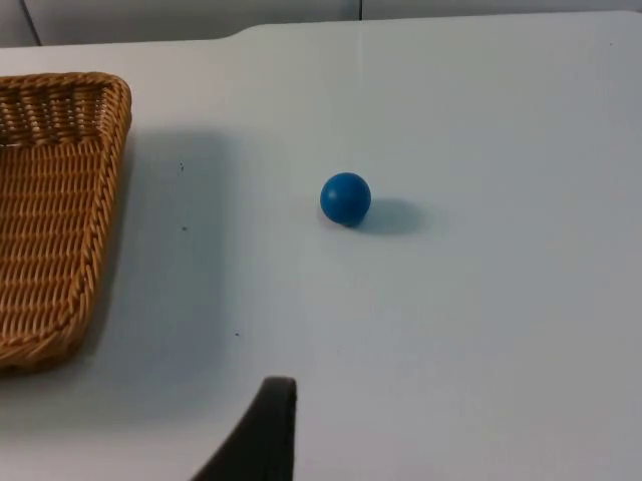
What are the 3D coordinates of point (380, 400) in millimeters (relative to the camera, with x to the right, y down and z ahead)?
(42, 98, 422)

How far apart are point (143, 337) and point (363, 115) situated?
12.60 inches

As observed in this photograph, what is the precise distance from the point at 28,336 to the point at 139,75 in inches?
14.63

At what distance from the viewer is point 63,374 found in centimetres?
44.0

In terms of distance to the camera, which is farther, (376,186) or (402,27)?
(402,27)

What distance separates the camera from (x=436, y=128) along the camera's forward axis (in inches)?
24.13

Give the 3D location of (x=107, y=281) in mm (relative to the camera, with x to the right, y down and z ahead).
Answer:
(-171, 19, 494)

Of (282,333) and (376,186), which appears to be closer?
(282,333)

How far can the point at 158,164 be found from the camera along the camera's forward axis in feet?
1.914

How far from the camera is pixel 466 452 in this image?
39.8 centimetres

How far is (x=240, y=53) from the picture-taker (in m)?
0.706

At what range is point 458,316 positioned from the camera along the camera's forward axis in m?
0.466

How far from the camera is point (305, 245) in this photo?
0.516 meters

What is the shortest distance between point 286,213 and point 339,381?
0.562 ft

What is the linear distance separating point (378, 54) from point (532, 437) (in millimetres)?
465

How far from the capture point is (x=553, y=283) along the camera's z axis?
485 millimetres

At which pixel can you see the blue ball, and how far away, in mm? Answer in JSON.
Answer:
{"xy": [345, 197], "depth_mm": 502}

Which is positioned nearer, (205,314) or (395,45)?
(205,314)
